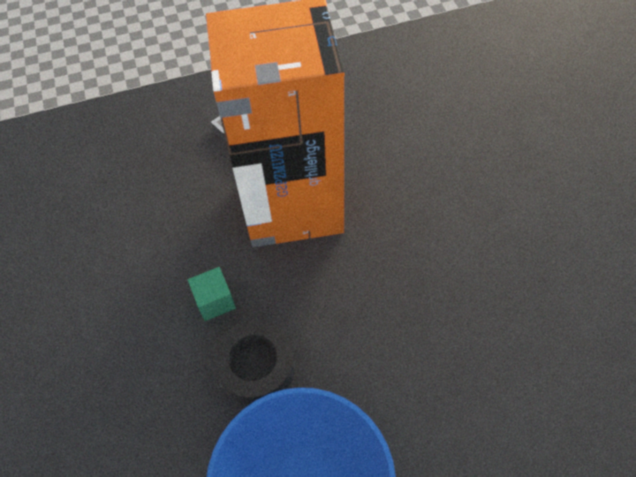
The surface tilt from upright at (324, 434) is 52 deg.
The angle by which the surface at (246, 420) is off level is 66 deg.
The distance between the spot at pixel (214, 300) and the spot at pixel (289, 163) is 11 centimeters.
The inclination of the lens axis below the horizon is 59 deg.
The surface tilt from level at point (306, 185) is 90 deg.
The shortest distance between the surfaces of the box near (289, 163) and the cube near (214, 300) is 3 centimeters.
